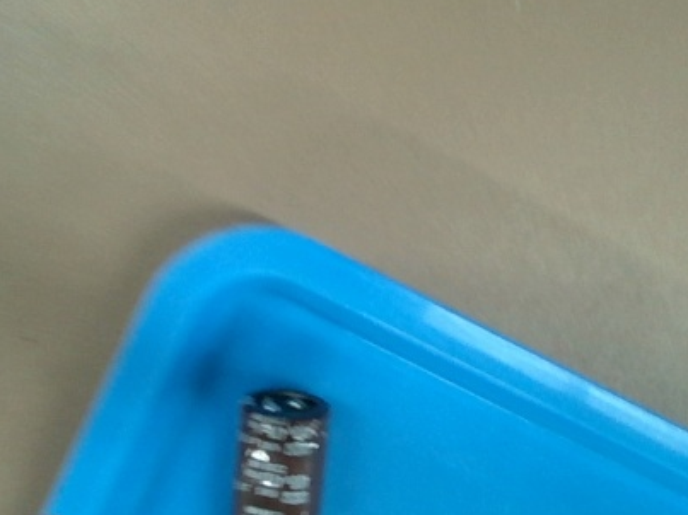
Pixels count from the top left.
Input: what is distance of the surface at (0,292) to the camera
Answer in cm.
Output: About 21.4 cm
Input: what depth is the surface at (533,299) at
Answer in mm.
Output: About 229 mm
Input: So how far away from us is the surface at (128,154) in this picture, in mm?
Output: About 212 mm
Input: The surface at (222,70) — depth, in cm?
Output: About 21.2 cm
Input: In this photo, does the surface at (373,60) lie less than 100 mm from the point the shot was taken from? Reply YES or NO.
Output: NO
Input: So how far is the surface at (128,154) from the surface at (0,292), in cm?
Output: About 6.4 cm
